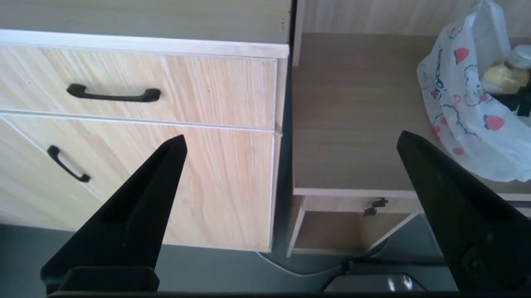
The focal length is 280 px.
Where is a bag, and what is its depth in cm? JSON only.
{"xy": [484, 135], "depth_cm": 45.9}
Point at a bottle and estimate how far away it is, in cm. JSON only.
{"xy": [506, 77], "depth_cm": 45.0}
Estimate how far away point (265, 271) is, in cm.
107.0
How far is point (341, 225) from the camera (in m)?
1.054
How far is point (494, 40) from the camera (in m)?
0.539
